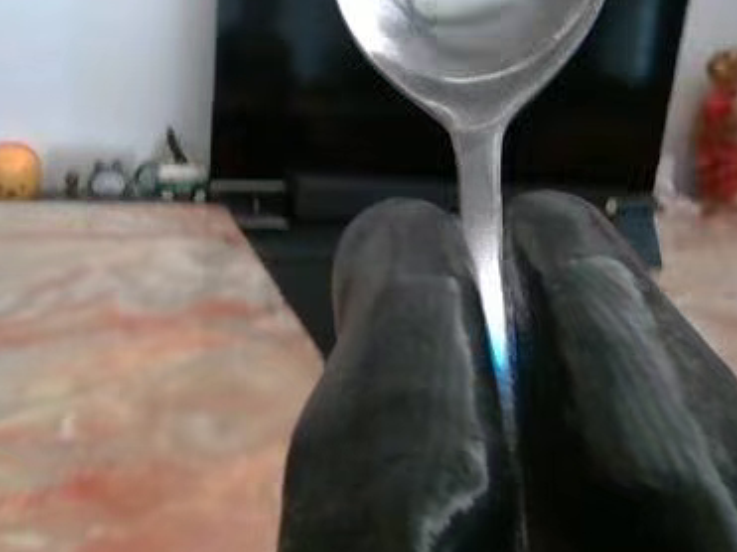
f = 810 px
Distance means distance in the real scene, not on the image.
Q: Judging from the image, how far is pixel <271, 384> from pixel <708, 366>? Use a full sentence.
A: The vector from pixel <271, 384> to pixel <708, 366> has a length of 0.467 m.
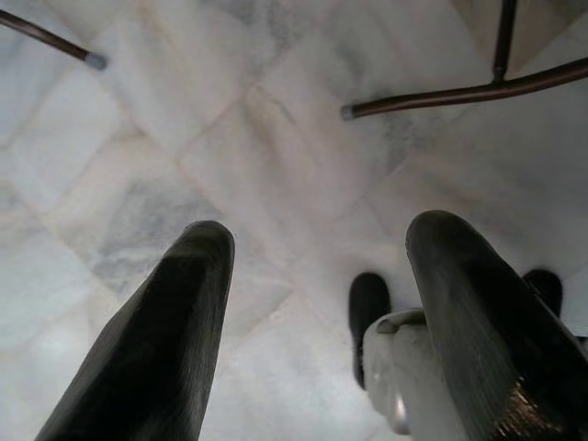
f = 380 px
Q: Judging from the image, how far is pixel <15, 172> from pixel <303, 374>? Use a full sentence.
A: The vector from pixel <15, 172> to pixel <303, 374> has a length of 0.633 m.
